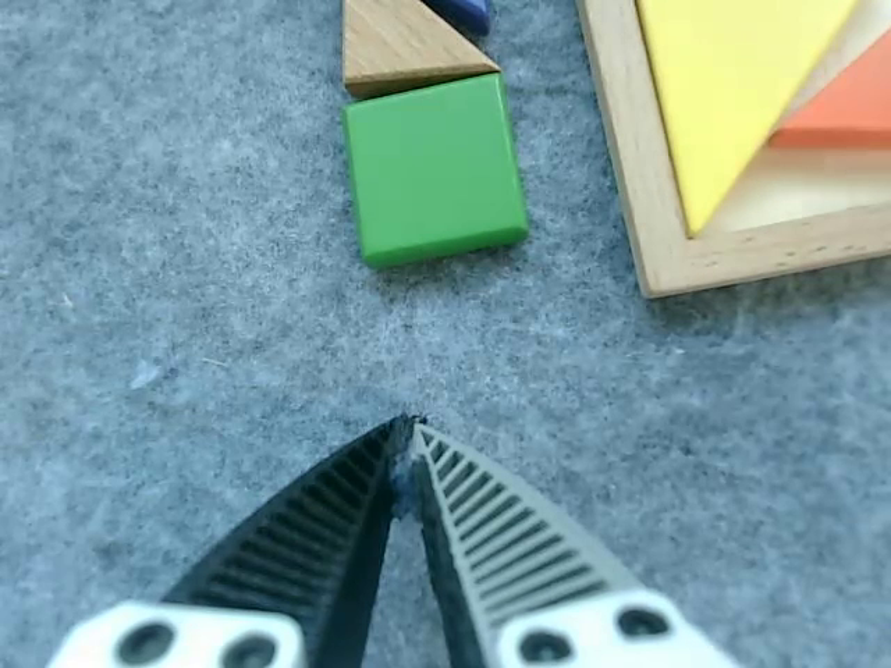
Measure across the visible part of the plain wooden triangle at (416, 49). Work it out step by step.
True size: about 2.9 cm
Edges: (343, 49), (479, 49)
Apparent size = 479 - 343 = 136 px
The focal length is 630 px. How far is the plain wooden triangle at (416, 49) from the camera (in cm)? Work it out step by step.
Depth = focal length * true size / apparent size = 630 * 2.9 / 136 = 13.4 cm
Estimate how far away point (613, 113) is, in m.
0.12
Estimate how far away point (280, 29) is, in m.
0.15
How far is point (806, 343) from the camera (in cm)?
12.5
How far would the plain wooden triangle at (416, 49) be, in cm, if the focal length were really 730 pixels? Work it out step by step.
Depth = focal length * true size / apparent size = 730 * 2.9 / 136 = 15.6 cm
